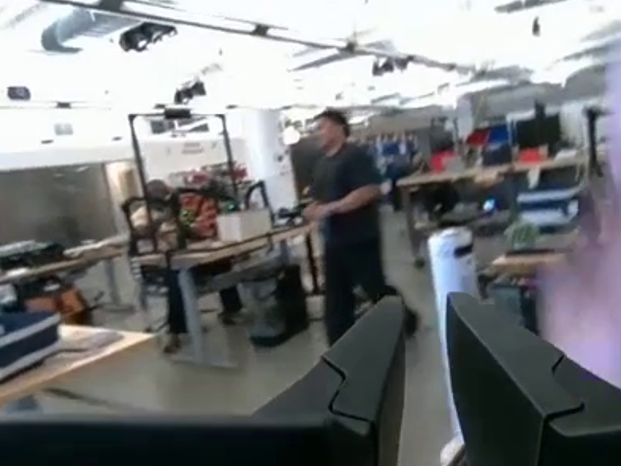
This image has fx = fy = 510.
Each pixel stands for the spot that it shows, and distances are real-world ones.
Straight-line distance, point column 281, row 330 to point column 438, row 373: 169 cm.
Straight-line distance, point column 529, row 360 to point column 567, row 240: 263 cm.
Straight-line distance, point column 308, row 381 to point column 56, row 401: 462 cm.
The camera is separated from point column 438, row 373 by 313 cm.
Along the camera's viewing axis, point column 529, row 360 is 7 cm out.
Between point column 281, row 330 and point column 308, row 381, the one lying at greater depth is point column 281, row 330.
Between point column 567, row 240 and point column 490, row 431, the one more in the foreground is point column 490, row 431.
